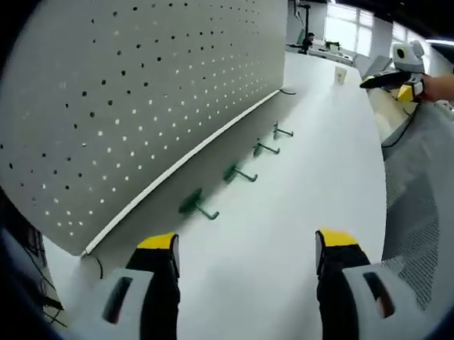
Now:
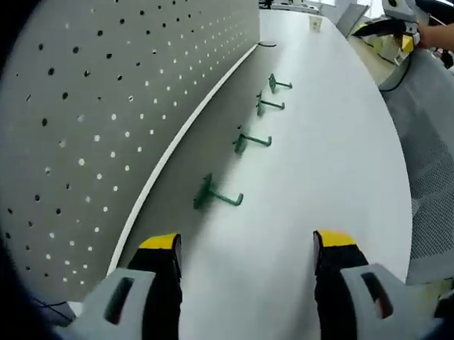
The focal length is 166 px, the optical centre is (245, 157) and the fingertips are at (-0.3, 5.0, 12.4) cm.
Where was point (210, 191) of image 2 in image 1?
[195, 203]
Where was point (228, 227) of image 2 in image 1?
[199, 234]
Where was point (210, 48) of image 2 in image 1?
[229, 89]
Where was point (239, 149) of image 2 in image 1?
[227, 178]
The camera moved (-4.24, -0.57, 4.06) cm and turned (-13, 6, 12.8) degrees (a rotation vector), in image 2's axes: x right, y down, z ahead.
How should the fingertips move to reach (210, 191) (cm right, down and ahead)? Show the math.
In image 1: (195, 203)
Lens distortion: small
Without the rotation = (195, 203) rotated by (13, -6, -12.8) degrees = (185, 177)
Parallax in x = 185 - 210 = -25 px
Pixels from centre = 185 - 245 = -60 px
Depth = (focal length × move right - pixels from centre × move ahead) / parallax = (166 × (-4.24) - (-60) × 4.06) / (-25) = (-703.84 - (-243.6)) / (-25) = -460.24 / (-25) = 18.4 cm
Right of the camera ≈ -4.1 cm
Down from the camera ≈ 3.8 cm
Offset = (right, down, depth) - fingertips = (-4.1, 3.8, 18.4) - (-0.3, 5.0, 12.4) = (-3.8, -1.2, 6.0) cm
Between the fingers? no
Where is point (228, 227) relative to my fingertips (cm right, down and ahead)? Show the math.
In image 1: (199, 234)
Lens distortion: too large to triangulate
Estimated depth ≈ 15.7 cm
Right of the camera ≈ -1.8 cm
Down from the camera ≈ 7.1 cm
Offset = (right, down, depth) - fingertips = (-1.8, 7.1, 15.7) - (-0.3, 5.0, 12.4) = (-1.5, 2.1, 3.3) cm
Between the fingers? no
